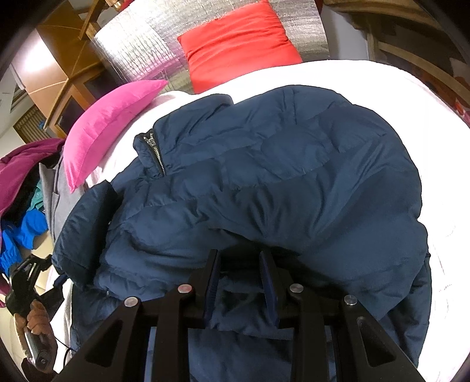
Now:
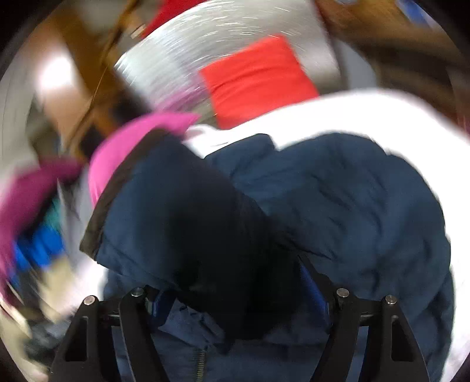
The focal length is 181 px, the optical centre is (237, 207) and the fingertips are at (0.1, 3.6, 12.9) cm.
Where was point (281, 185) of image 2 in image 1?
[222, 144]
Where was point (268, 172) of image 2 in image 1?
[213, 132]
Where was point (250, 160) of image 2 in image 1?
[198, 120]
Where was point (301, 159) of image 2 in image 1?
[249, 115]
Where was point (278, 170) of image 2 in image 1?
[224, 129]
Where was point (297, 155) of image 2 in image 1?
[245, 111]
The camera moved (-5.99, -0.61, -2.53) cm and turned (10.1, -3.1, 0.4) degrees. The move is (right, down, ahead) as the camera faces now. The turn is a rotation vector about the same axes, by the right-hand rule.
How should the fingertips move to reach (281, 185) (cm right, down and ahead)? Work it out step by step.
Same point in image 1: (222, 144)
Lens distortion: small
Without the rotation = (222, 144) rotated by (-10.1, 3.1, -0.4) degrees = (232, 178)
Parallax in x = 232 - 281 = -49 px
Pixels from centre = 232 - 237 = -5 px
Depth = (focal length · move right - pixels from centre · move ahead) / parallax = (181 · (-5.99) - (-5) · (-2.53)) / (-49) = (-1084.19 - 12.65) / (-49) = -1096.84 / (-49) = 22.4 cm
Right of the camera = (x - centre x) · depth / focal length = (281 - 237) · 22.4 / 181 = 5.4 cm
Down from the camera = (y - centre y) · depth / focal length = (185 - 207) · 22.4 / 181 = -2.7 cm
Offset = (right, down, depth) - fingertips = (5.4, -2.7, 22.4) - (0.1, 3.6, 12.9) = (5.3, -6.3, 9.5) cm
Would closing now pinch that exact spot? no
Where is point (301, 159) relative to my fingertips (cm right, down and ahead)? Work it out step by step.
Same point in image 1: (249, 115)
Lens distortion: too large to triangulate
Estimated depth ≈ 22.2 cm
Right of the camera ≈ 8.3 cm
Down from the camera ≈ -6.2 cm
Offset = (right, down, depth) - fingertips = (8.3, -6.2, 22.2) - (0.1, 3.6, 12.9) = (8.2, -9.8, 9.3) cm
Would closing now pinch that exact spot? no
